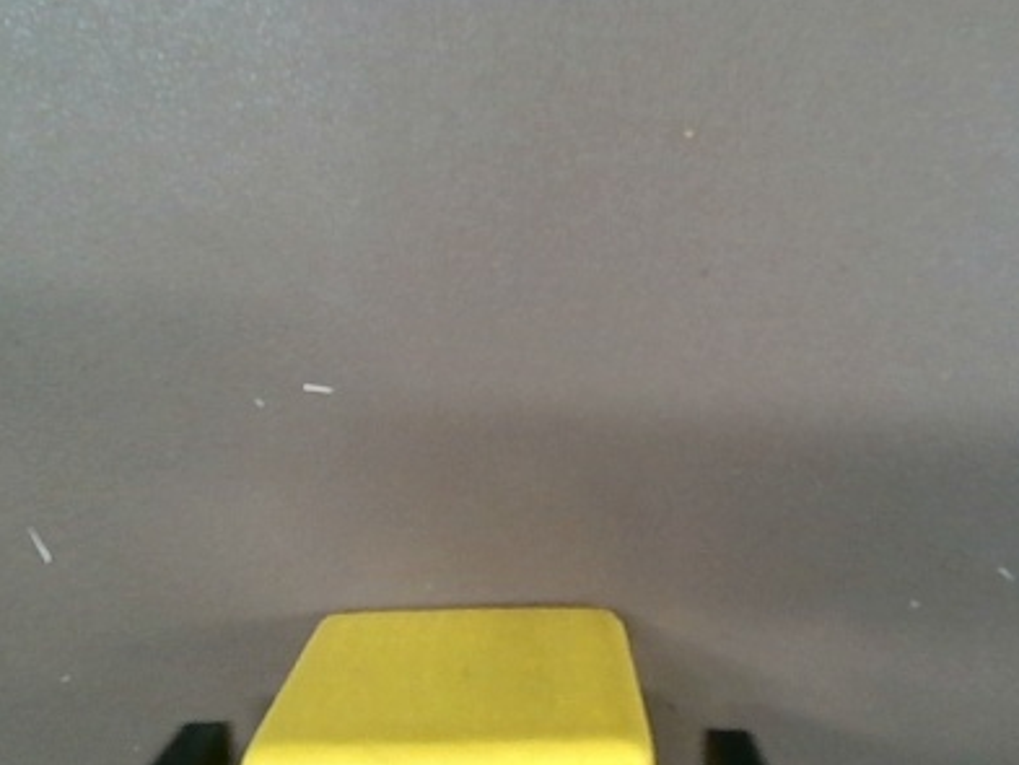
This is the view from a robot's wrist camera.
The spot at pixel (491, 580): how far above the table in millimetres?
0
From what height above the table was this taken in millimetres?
155
